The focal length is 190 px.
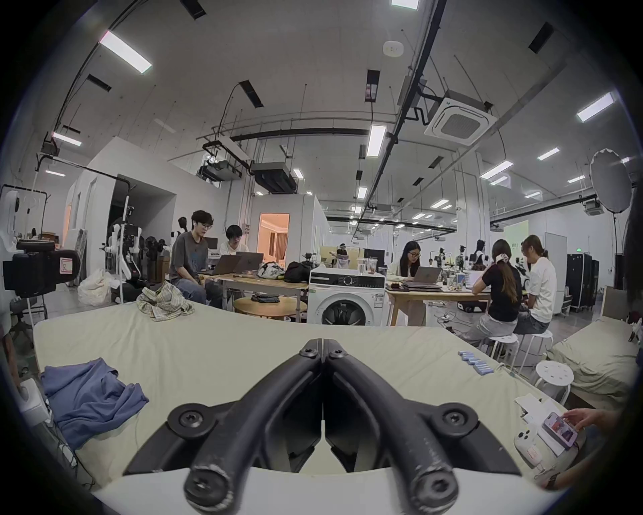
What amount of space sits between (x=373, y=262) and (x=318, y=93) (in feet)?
15.943

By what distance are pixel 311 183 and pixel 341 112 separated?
3730mm

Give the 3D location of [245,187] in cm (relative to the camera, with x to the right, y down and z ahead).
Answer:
(-261.4, -241.4, 595.1)

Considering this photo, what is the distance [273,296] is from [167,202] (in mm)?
4441

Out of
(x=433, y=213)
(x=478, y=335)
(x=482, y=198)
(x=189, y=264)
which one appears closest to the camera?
(x=478, y=335)

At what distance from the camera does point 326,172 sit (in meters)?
7.573

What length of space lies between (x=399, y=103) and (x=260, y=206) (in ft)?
18.079

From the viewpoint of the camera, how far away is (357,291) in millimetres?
1392

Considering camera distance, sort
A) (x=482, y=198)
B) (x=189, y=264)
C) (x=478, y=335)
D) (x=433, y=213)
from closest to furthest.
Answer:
(x=478, y=335) → (x=189, y=264) → (x=482, y=198) → (x=433, y=213)

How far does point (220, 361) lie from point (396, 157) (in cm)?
802.8

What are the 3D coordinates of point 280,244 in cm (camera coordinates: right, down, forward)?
(-144.8, -45.3, 660.1)

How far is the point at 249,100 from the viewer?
3.928m

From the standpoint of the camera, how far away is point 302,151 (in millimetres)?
6664

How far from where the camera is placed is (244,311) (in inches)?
63.48

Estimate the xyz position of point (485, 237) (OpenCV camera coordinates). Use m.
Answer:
(5.435, -0.681, 4.765)

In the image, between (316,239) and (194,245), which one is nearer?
(194,245)

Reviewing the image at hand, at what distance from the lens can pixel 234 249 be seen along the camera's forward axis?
2271mm

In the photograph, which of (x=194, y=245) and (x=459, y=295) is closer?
(x=459, y=295)

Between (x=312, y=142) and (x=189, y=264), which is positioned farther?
(x=312, y=142)

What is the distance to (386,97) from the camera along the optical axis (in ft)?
11.765

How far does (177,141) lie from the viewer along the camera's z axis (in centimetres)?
496.7

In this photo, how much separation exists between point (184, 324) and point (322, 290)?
96.4 cm

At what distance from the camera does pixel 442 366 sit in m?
0.558
